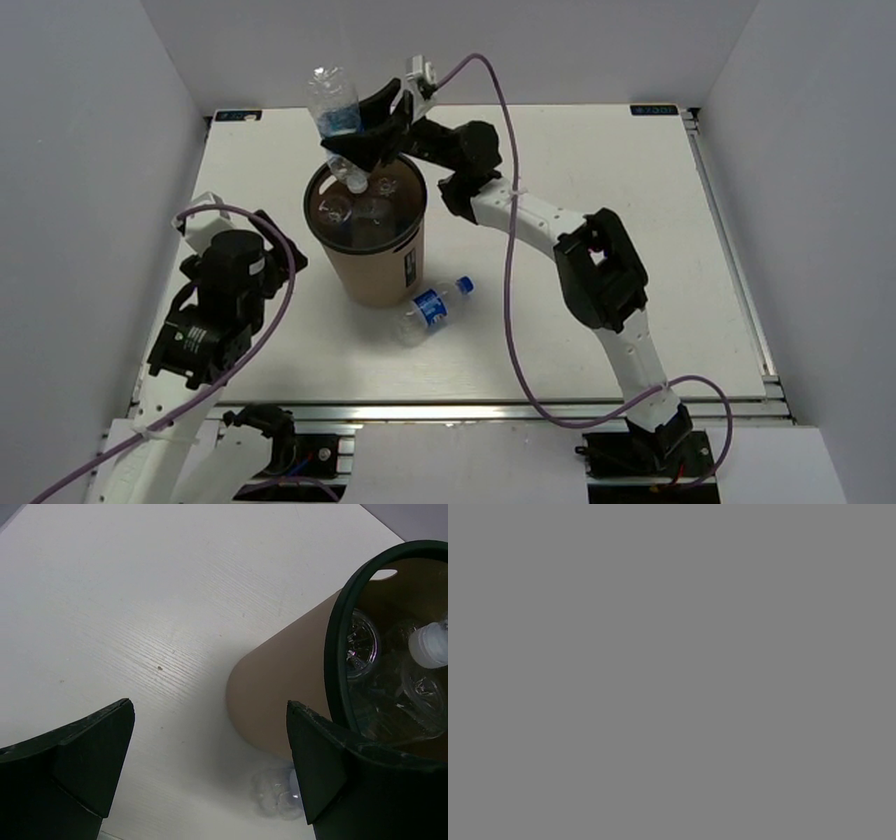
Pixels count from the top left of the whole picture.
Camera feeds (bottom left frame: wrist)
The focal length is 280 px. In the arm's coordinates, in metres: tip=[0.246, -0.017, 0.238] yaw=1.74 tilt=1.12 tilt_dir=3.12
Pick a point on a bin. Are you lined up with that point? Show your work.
Bin: pixel (280, 694)
Spot straight below the gripper: (154, 719)
Error right in the image ≈ 0.096 m
Error up in the image ≈ 0.019 m
Image right, in the arm's axes = (cos(yaw), sin(yaw)) = (cos(1.74), sin(1.74)) = (-0.168, 0.986)
Image up, in the arm's axes = (-sin(yaw), cos(yaw)) = (-0.986, -0.168)
Move = error right × image right + error up × image up = 0.096 × (-0.168, 0.986) + 0.019 × (-0.986, -0.168) = (-0.035, 0.091) m
Target = tip + move = (0.246, -0.017) + (-0.035, 0.091) = (0.211, 0.074) m
Distance to move = √((-0.035)² + 0.091²) = 0.097 m
Lined up (within 0.02 m)? 0.097 ≥ 0.02, so no
